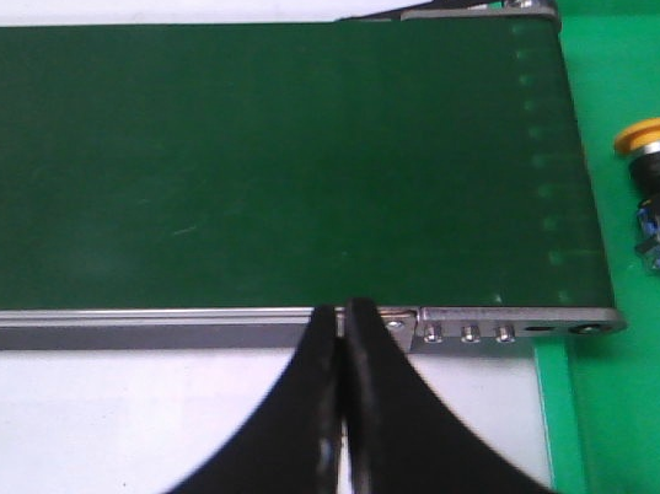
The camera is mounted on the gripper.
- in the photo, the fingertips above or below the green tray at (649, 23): below
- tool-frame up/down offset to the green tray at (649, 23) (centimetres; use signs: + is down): -3
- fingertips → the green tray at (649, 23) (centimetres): 36
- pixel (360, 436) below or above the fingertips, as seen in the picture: below
